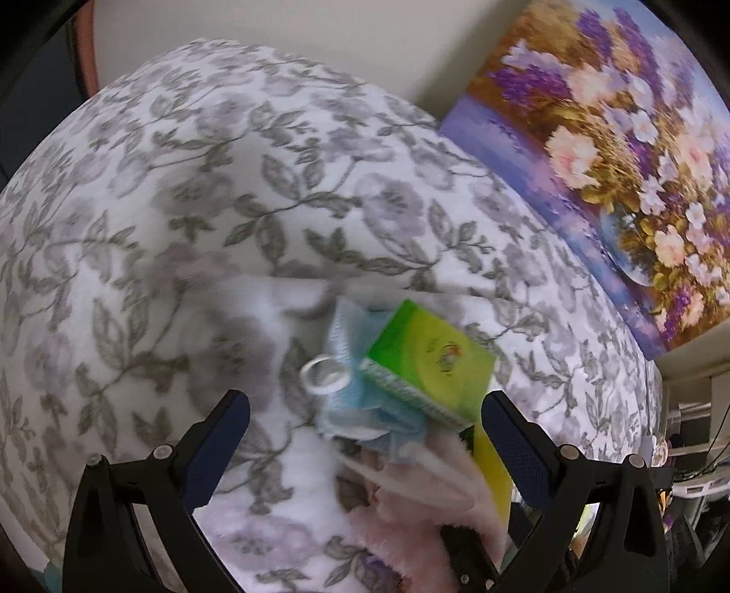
<question>Distance between the point at (181, 180) and the yellow sponge at (490, 465) please
Use inches. No need to be exact.</question>
<answer>12 inches.</answer>
<question>Depth to the pink fluffy cloth at (424, 492), please. Use inches. No need to be exact.</question>
<answer>5 inches.</answer>
<question>For this image, determine the depth of the point at (349, 368). Use inches. No need to be exact.</question>
<answer>6 inches.</answer>
<question>Camera-to-blue face mask at (351, 401) range, in inches? No need to be exact.</question>
<answer>5 inches.</answer>
<question>If I'm looking through this camera, how far away is the point at (322, 541), in inches? No need to be exact.</question>
<answer>5 inches.</answer>
<question>The blue face mask at (351, 401) is how far from the green tissue pack at (429, 360), in inches? No need to be exact.</question>
<answer>2 inches.</answer>
<question>Could you check which is nearer to the camera, the yellow sponge at (490, 465) or the point at (393, 119)?</question>
<answer>The yellow sponge at (490, 465).</answer>
<question>Check if the green tissue pack at (429, 360) is closer to camera than the floral blanket at (191, 237).</question>
<answer>Yes.</answer>
